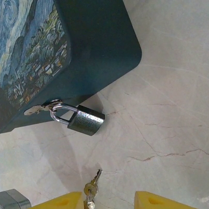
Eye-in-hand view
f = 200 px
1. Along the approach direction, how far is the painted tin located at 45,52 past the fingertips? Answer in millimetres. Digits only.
69
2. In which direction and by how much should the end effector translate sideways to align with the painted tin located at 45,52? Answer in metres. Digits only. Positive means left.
0.040
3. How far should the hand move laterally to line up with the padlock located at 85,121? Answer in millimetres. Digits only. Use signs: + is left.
21
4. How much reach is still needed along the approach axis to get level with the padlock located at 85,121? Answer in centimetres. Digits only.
11.2
